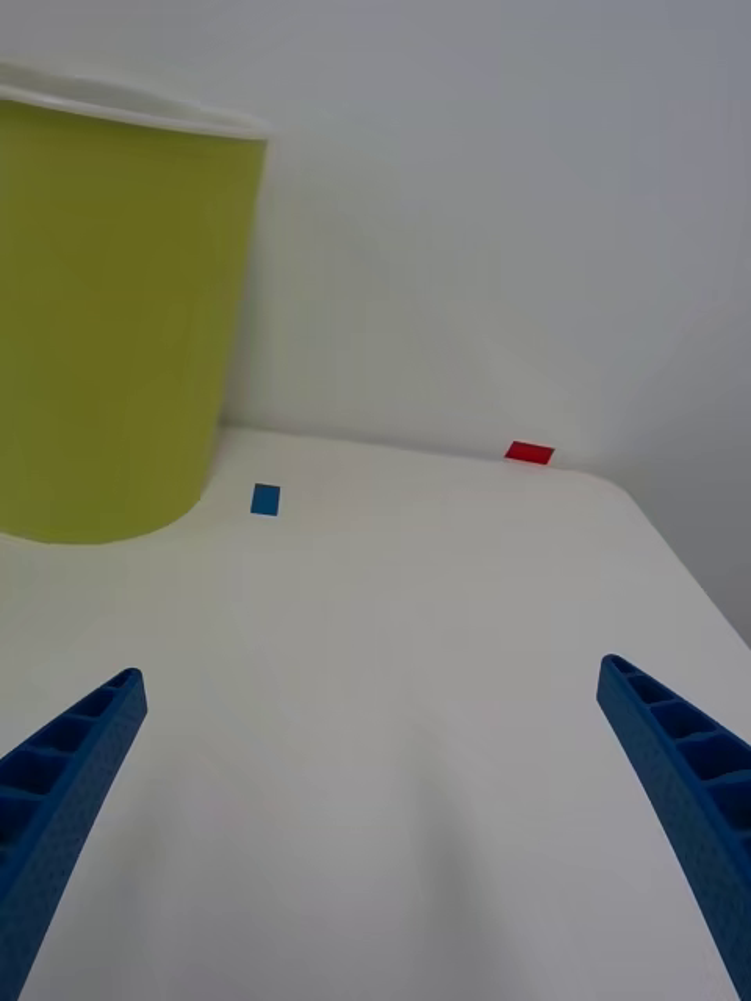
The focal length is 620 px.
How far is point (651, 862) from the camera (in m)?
0.28
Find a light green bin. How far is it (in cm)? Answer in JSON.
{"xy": [111, 312], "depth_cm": 29.2}
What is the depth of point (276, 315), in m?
0.48
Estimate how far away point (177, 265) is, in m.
0.30
